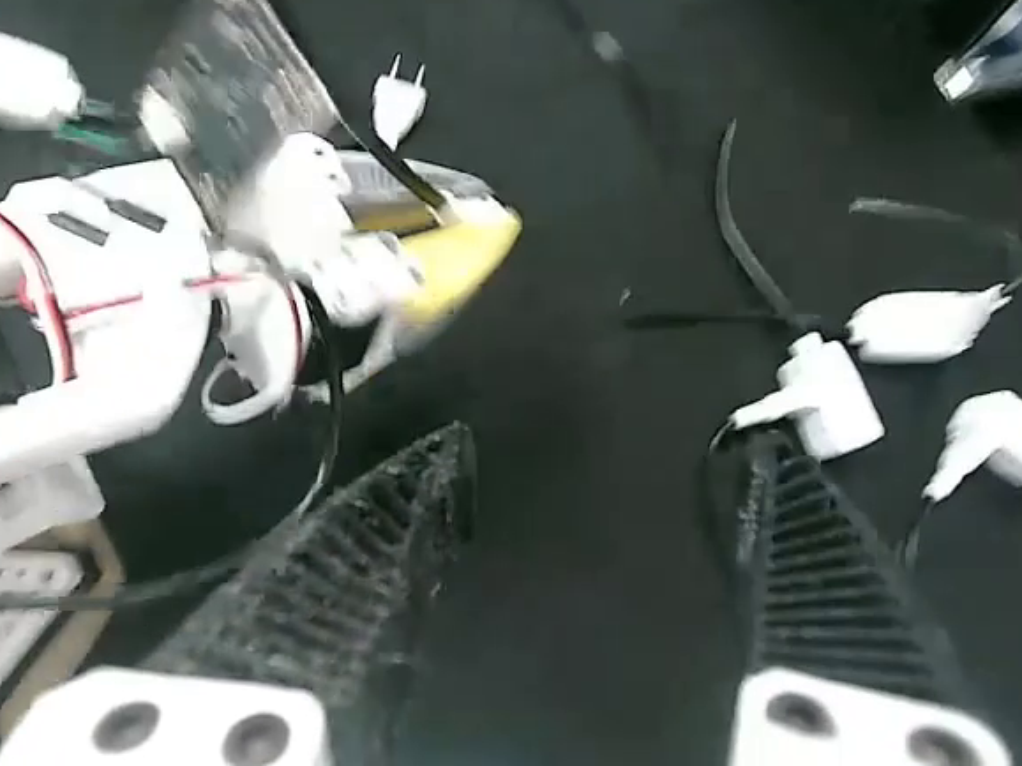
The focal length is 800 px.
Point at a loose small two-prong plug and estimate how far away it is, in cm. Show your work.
Position in the image: (399, 96)
Edges: (374, 82), (421, 117)
Span in pixels = sqrt((421 - 374)**2 + (117 - 82)**2) = 59 px
Actual span ~ 2.9 cm
Distance from the camera = focal length * actual span / span in pixels = 800 * 2.9 / 59 = 39.3 cm
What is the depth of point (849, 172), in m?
0.45
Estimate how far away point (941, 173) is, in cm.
46.5
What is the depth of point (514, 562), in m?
0.35
